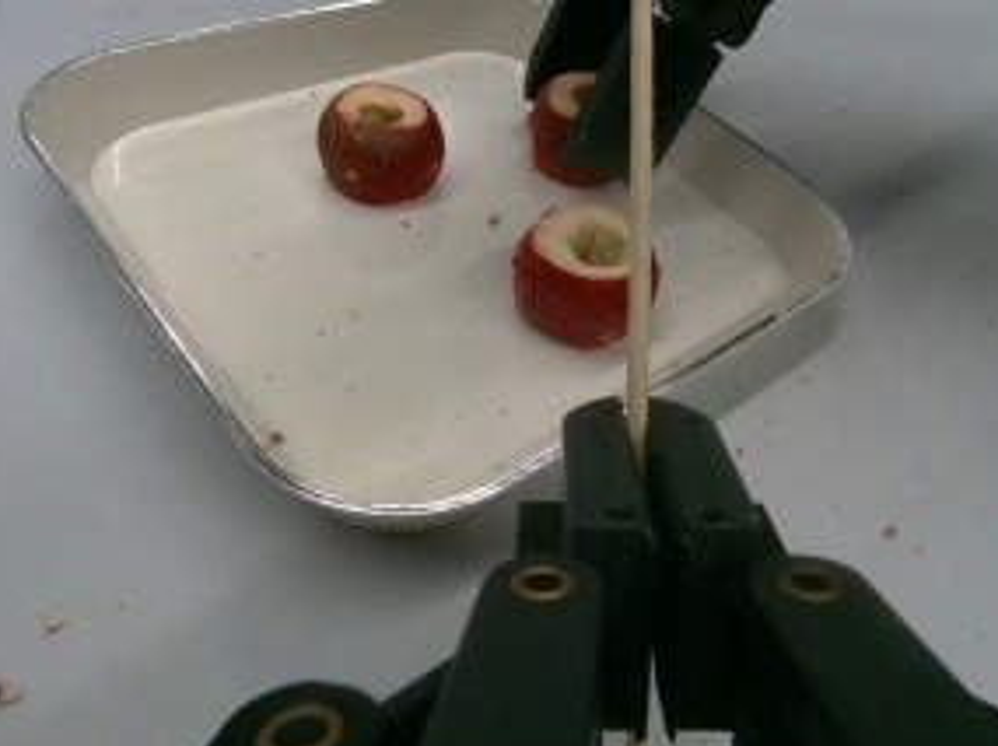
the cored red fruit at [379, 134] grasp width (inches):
1
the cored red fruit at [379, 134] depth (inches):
7
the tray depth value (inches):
6
